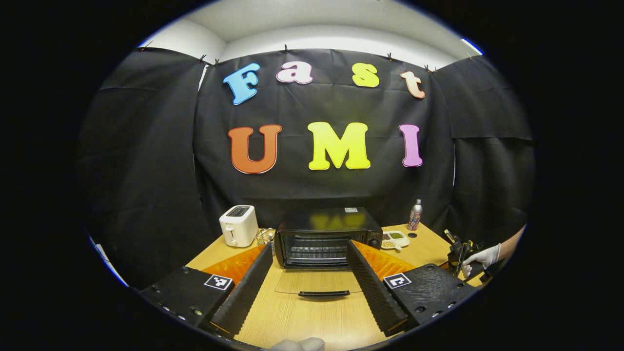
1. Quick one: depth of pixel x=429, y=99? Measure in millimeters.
691
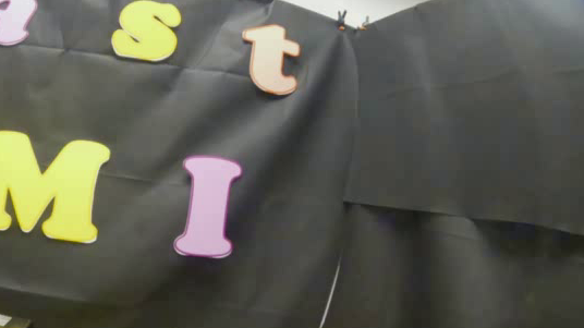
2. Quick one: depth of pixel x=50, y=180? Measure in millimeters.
711
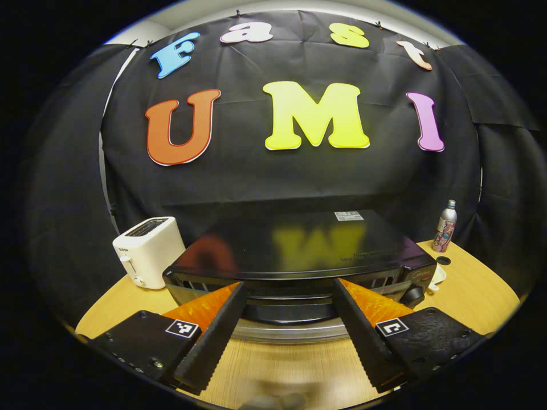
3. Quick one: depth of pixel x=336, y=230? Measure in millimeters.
243
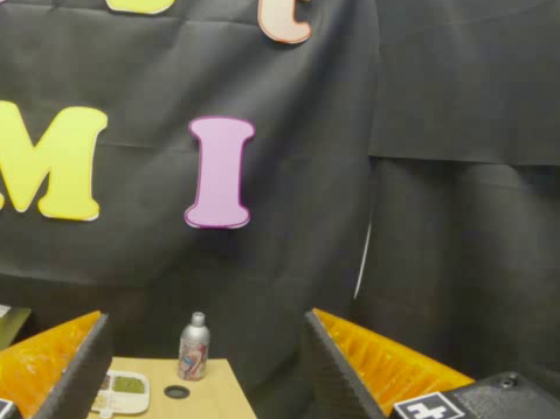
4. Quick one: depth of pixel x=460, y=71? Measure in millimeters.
777
